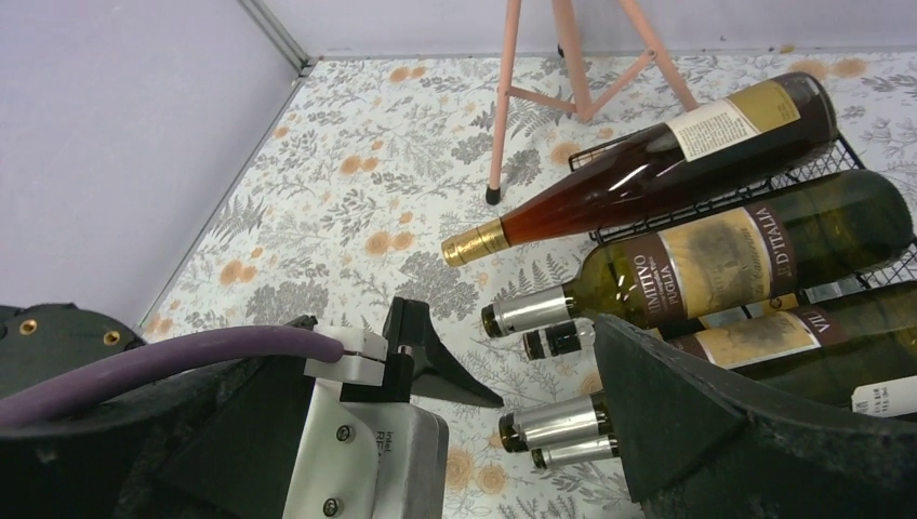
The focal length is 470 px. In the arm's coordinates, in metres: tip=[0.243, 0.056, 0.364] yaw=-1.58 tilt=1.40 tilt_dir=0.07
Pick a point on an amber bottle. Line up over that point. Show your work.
Amber bottle: at (648, 163)
Going straight down, the gripper lands at: (579, 429)
Gap right in the picture ≈ 0.081 m
Gap up in the picture ≈ 0.194 m
Picture right, in the arm's axes = (cos(yaw), sin(yaw)) = (cos(-1.58), sin(-1.58)) = (-0.009, -1.000)
Picture up, in the arm's axes = (-sin(yaw), cos(yaw)) = (1.000, -0.009)
Move = gap right × picture right + gap up × picture up = 0.081 × (-0.009, -1.000) + 0.194 × (1.000, -0.009) = (0.193, -0.083) m
Target = tip + move = (0.243, 0.056) + (0.193, -0.083) = (0.436, -0.027) m
Distance to move = √(0.193² + (-0.083)²) = 0.210 m
Lined up already (within 0.02 m)? 0.210 ≥ 0.02, so no
